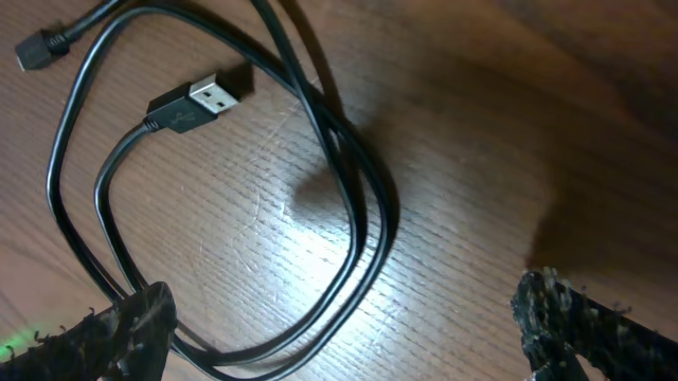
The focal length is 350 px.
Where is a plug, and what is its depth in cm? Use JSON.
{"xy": [186, 107], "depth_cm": 11.7}
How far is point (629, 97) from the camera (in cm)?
8.5
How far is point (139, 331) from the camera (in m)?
0.080
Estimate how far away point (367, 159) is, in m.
0.111
